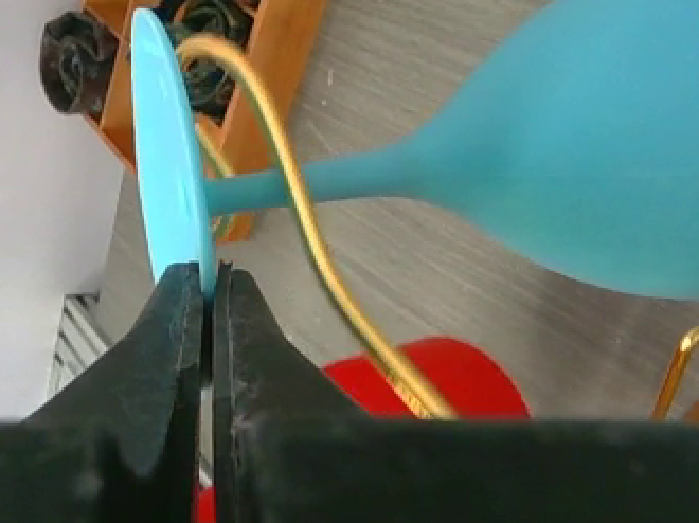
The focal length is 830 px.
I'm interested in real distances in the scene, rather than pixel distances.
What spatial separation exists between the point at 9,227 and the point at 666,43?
0.740 metres

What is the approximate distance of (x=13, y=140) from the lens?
743 millimetres

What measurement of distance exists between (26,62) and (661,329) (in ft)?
1.880

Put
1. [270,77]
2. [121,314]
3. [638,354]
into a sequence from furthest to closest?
[121,314] > [270,77] > [638,354]

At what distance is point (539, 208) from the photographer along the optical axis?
0.170m

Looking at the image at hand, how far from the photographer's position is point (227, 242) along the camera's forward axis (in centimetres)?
63.2

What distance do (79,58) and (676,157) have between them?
602 millimetres

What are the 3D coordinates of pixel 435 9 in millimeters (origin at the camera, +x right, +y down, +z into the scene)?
(49, -144, 478)

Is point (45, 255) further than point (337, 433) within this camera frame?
Yes

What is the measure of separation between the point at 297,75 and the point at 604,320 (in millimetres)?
261

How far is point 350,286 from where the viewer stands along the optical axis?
547 millimetres

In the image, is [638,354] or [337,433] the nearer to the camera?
[337,433]

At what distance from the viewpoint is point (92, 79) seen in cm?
67.1

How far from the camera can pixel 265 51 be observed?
535 millimetres

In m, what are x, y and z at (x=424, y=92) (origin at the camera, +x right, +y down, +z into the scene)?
(0.043, -0.099, 0.489)

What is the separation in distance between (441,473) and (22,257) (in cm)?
84.6

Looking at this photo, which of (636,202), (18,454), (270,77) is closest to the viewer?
(18,454)

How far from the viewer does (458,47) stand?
0.469 meters

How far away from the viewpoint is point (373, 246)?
20.79 inches

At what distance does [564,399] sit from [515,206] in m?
0.289

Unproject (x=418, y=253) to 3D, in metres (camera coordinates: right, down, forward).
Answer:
(0.039, -0.006, 0.502)

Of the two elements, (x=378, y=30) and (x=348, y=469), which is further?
(x=378, y=30)

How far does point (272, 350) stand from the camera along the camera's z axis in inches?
4.00
